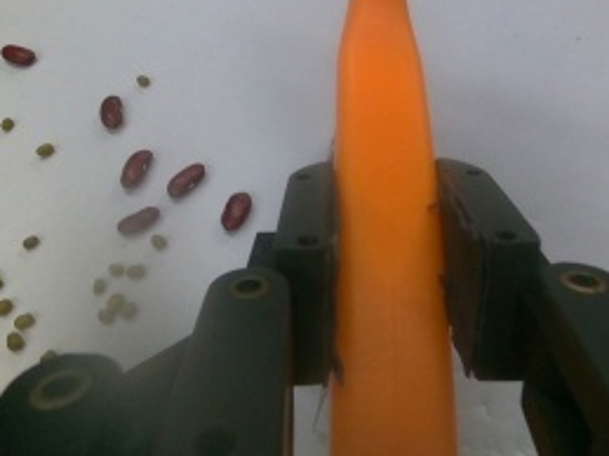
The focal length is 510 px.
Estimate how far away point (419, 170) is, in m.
0.090
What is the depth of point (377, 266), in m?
0.083
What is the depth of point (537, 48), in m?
0.220
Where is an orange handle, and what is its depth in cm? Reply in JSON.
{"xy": [391, 381], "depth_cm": 7.5}
